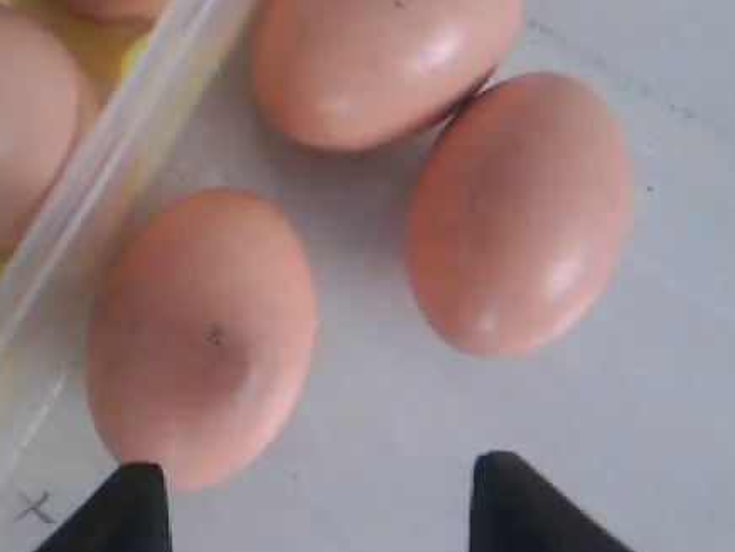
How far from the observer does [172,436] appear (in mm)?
145

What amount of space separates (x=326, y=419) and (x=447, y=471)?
0.030 meters

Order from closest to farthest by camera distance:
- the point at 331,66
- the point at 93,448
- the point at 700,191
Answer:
the point at 331,66
the point at 93,448
the point at 700,191

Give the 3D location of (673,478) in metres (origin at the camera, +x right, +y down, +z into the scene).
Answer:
(0.071, 0.047, 0.201)

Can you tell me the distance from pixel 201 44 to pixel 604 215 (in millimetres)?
79

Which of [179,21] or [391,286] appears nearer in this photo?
[179,21]

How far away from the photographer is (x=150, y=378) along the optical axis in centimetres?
14.7

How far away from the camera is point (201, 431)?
0.479 ft

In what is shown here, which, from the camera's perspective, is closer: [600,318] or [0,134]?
[0,134]

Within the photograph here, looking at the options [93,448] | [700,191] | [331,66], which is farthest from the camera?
[700,191]

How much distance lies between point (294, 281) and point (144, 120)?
4.4cm

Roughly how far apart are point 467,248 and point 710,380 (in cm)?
8.6

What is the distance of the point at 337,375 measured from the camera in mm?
189

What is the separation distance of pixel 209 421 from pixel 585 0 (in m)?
0.136

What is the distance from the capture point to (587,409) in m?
0.199

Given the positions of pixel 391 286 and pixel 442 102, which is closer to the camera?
pixel 442 102

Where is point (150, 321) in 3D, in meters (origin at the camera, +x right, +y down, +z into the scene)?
(-0.039, 0.008, 0.149)

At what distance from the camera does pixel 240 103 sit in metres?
0.189

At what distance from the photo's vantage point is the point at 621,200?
16.1 cm

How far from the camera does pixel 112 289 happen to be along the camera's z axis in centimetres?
15.5

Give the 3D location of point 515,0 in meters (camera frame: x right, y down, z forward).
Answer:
(0.028, -0.053, 0.166)

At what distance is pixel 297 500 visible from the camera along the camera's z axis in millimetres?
185

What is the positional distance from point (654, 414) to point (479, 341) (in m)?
0.065
